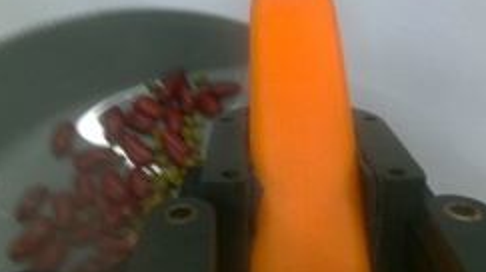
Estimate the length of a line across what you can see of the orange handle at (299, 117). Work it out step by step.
Actual size: about 2.2 cm
Edges: (250, 119), (350, 116)
Apparent size = sqrt((350 - 250)^2 + (119 - 116)^2) = 100 px
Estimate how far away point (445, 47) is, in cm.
19.7
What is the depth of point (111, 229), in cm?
15.8
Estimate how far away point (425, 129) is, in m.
0.174
